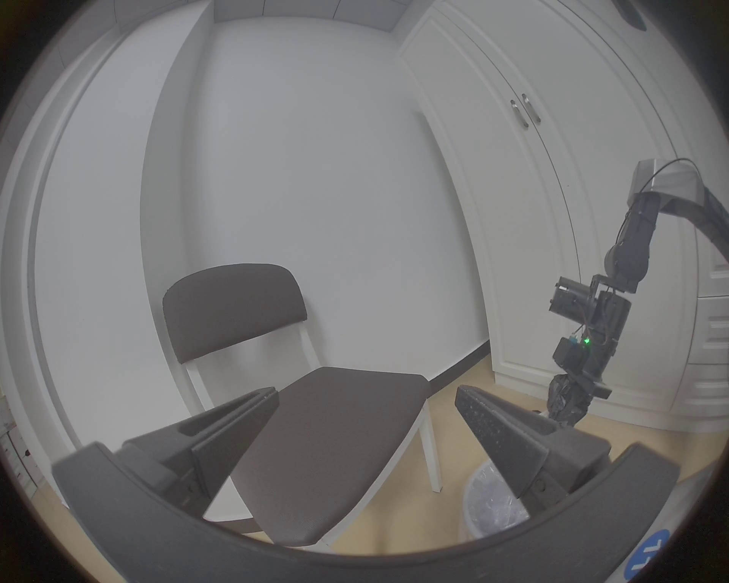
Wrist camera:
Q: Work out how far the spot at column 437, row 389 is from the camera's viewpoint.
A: 91.9 cm
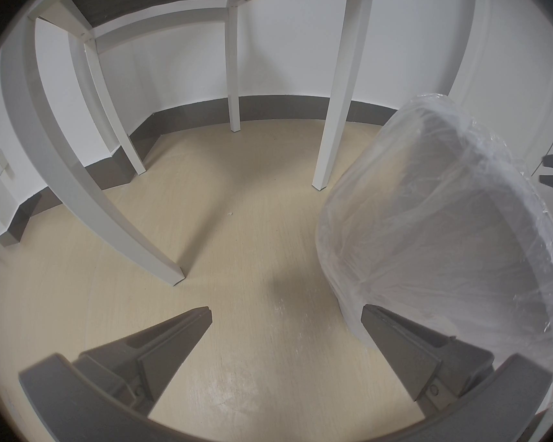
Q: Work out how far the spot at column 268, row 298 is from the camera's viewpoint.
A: 22.8 cm
